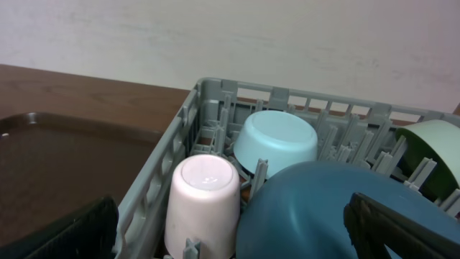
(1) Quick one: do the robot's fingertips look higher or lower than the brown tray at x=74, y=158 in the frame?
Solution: Lower.
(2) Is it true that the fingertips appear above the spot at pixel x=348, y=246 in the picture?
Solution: Yes.
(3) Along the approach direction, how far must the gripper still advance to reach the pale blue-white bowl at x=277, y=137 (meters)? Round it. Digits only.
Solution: 0.18
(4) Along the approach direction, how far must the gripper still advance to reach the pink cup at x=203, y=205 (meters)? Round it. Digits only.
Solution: 0.07
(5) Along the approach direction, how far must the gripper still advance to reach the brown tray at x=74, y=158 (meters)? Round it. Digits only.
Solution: 0.22
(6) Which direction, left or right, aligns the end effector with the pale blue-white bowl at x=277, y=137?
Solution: right
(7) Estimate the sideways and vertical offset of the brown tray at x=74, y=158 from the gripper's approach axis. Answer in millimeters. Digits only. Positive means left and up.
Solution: (+229, -112)
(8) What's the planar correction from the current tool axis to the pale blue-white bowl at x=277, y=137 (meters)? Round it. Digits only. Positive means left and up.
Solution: (-0.06, -0.06)
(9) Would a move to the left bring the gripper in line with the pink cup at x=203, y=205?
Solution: Yes.
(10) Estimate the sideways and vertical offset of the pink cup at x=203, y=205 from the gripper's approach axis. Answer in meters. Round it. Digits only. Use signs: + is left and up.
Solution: (+0.02, -0.06)
